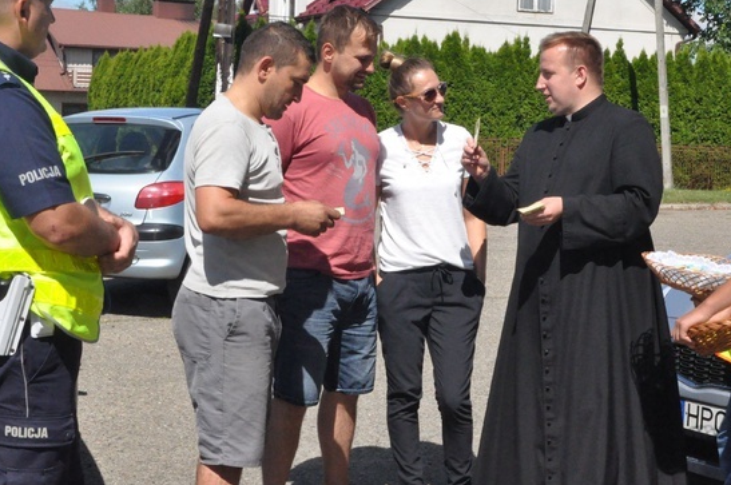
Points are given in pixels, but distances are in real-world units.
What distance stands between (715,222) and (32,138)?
60.0 feet

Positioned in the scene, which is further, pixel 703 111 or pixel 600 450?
pixel 703 111

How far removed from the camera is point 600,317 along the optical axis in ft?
15.5

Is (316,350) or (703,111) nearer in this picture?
(316,350)

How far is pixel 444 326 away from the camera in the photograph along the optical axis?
17.2ft

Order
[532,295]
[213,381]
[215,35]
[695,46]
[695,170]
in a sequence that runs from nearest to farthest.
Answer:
[213,381]
[532,295]
[215,35]
[695,170]
[695,46]

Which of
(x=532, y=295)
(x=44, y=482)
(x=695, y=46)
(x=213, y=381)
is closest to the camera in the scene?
(x=44, y=482)

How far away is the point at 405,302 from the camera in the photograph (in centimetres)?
521

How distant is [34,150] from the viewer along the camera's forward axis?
10.2ft

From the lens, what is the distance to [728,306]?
3946mm

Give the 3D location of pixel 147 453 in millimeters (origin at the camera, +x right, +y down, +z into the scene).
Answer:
(-1118, 1085, 6250)

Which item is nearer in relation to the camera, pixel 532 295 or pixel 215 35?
pixel 532 295

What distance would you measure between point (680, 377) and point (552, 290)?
2.70 feet

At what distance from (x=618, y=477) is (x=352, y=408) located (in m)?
1.16

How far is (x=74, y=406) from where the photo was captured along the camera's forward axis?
337 cm

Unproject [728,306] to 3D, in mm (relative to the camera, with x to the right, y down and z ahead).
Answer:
(1199, 212, 3946)

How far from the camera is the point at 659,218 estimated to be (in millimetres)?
20640

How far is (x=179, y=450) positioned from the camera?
6287mm

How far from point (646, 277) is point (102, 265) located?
7.57 ft

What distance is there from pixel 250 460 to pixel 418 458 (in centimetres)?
135

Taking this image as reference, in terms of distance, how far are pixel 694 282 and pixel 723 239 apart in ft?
43.6

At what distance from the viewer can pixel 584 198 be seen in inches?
179

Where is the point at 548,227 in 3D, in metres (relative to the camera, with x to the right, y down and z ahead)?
(0.74, -0.06, 4.84)
